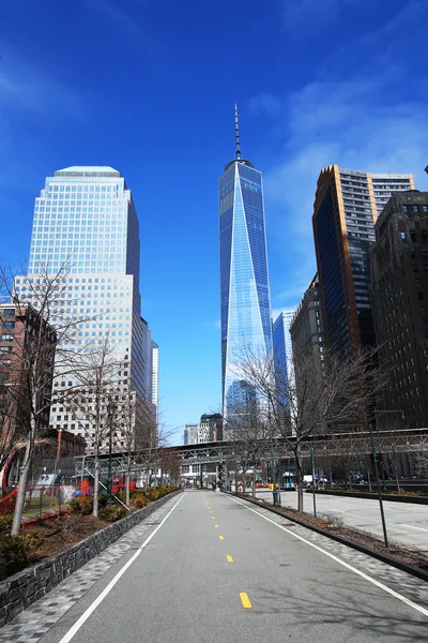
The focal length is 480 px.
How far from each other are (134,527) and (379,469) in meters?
12.9

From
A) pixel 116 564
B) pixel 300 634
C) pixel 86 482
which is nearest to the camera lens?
pixel 300 634

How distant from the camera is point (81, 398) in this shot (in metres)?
26.0

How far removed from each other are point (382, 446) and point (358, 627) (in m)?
61.4

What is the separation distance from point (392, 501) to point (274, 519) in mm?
20571

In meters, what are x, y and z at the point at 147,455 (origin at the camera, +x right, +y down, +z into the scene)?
(-7.72, 15.50, 55.38)

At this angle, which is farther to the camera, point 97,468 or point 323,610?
point 97,468

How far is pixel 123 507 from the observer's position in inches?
1042

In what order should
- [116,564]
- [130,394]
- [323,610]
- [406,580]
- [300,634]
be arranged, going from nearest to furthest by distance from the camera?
[300,634], [323,610], [406,580], [116,564], [130,394]

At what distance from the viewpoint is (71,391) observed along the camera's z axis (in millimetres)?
15734

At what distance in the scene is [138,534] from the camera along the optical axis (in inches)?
807

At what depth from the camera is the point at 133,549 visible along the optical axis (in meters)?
16.0

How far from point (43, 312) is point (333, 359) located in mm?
21629

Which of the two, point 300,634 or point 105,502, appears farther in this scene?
point 105,502

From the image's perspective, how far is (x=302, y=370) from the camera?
30328 millimetres

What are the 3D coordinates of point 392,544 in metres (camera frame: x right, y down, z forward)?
(5.52, 6.92, 14.88)

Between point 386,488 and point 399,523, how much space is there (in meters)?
36.1

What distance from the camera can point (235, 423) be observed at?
56.4 meters

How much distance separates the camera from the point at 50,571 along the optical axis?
1023cm

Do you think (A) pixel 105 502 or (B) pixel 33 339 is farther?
(A) pixel 105 502

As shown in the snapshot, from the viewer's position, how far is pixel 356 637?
22.3 feet

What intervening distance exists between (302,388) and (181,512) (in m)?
12.7

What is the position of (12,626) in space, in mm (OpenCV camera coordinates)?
(-3239, 4888, 7703)
